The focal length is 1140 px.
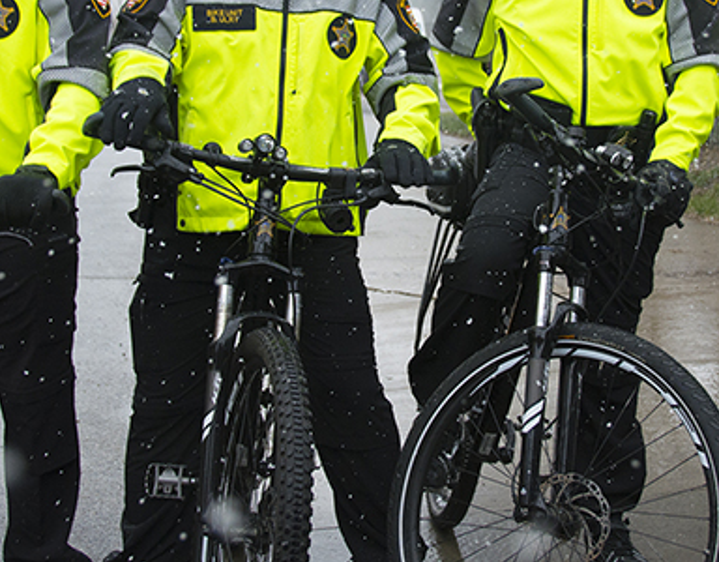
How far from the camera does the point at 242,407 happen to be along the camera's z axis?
2722 millimetres

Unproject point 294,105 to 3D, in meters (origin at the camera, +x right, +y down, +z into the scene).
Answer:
(-0.17, -0.45, 2.93)

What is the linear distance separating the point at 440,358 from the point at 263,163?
985 mm

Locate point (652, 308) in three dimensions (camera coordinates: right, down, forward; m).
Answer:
(1.71, 0.16, 6.60)

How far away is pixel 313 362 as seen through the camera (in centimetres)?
305

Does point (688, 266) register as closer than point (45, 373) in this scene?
No

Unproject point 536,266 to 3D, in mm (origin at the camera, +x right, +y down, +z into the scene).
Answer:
(479, -38, 3063)

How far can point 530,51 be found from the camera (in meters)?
3.31

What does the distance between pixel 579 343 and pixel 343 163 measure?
0.86 metres

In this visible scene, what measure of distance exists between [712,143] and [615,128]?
409 inches

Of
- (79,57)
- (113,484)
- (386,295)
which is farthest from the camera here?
(386,295)

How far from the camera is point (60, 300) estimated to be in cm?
310

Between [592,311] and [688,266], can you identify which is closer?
[592,311]

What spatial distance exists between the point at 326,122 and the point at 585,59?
0.80 metres

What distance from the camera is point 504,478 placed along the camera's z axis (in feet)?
10.1

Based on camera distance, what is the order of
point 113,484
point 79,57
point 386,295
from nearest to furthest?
1. point 79,57
2. point 113,484
3. point 386,295

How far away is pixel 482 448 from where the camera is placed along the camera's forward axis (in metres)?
2.92

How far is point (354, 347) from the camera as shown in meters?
3.06

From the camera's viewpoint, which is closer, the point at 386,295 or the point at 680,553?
the point at 680,553

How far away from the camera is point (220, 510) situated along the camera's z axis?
2697 millimetres

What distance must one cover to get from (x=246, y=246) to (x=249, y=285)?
0.55ft

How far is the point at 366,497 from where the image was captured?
309cm

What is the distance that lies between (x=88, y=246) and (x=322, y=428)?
630 cm
